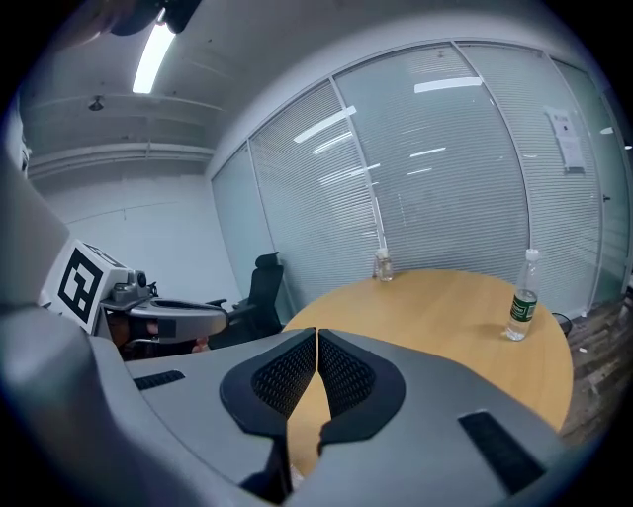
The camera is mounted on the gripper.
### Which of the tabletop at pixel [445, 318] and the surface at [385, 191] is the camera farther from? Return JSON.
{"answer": "surface at [385, 191]"}

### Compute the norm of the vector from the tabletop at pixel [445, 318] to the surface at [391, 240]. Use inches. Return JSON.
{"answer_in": 26}

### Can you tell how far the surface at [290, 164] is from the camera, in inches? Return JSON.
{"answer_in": 47}

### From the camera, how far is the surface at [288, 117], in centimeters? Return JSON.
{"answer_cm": 108}

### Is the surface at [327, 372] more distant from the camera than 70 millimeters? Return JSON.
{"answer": true}

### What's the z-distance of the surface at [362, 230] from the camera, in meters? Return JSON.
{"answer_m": 1.02}

